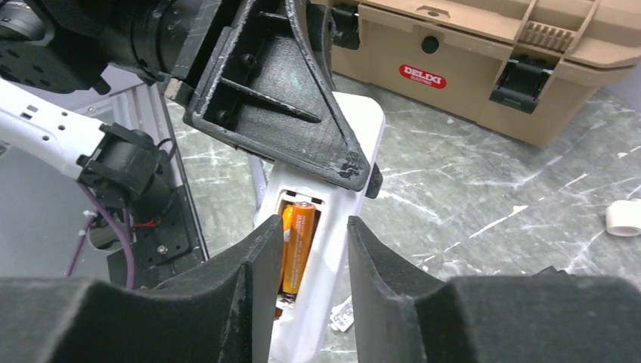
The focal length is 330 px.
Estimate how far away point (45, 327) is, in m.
0.03
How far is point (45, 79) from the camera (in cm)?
21.8
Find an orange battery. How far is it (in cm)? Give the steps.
Location: (303, 212)
Opposite edges: (292, 293), (305, 202)
Size in the image = sqrt((305 - 292)^2 + (293 - 202)^2) = 92 px
Actual size: about 4.2 cm
Distance = focal length * actual size / size in the image = 330 * 4.2 / 92 = 15.1 cm
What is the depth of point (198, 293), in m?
0.06
